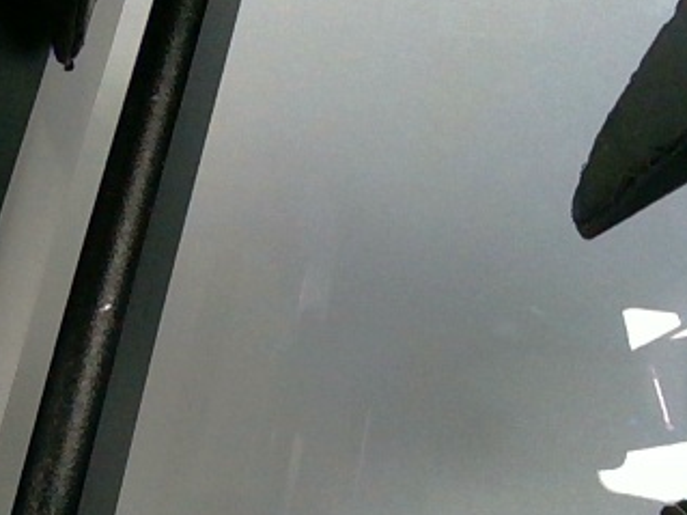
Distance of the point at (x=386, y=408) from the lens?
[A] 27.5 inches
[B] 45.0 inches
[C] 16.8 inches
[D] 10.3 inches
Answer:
[D]
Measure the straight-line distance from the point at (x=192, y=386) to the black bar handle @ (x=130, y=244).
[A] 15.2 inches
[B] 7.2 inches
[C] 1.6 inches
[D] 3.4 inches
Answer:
[B]
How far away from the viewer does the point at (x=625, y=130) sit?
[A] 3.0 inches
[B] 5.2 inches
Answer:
[B]
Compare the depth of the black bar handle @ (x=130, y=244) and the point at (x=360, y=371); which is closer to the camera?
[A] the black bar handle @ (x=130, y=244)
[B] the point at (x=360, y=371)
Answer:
[A]
